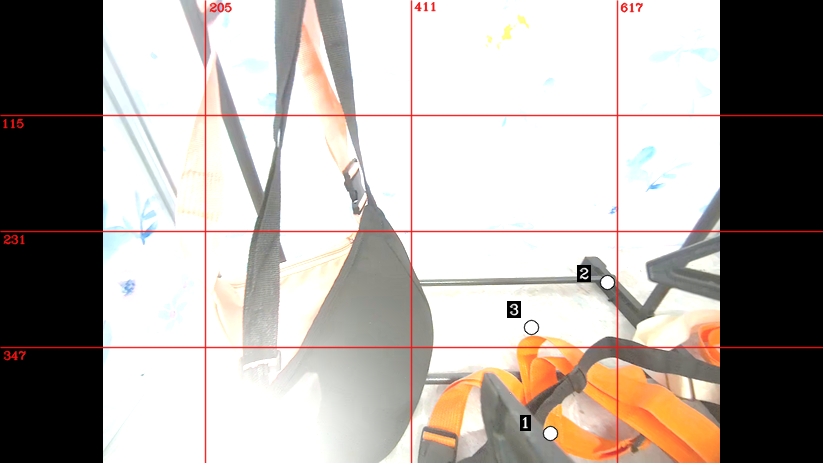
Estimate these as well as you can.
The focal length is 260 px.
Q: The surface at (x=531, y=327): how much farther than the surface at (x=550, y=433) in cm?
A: 14.6 centimeters
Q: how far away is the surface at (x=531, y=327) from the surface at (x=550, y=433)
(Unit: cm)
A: 16.6 centimeters
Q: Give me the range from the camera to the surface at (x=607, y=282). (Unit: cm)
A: 52.1 centimeters
